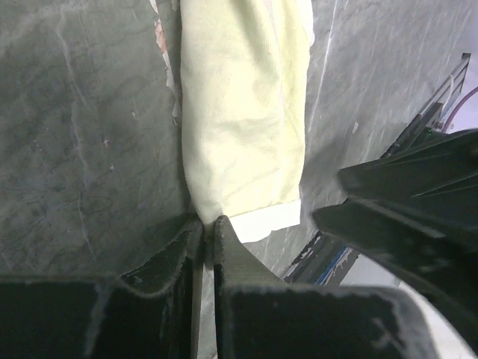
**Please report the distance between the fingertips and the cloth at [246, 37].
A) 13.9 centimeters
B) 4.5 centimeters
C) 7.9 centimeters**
C)

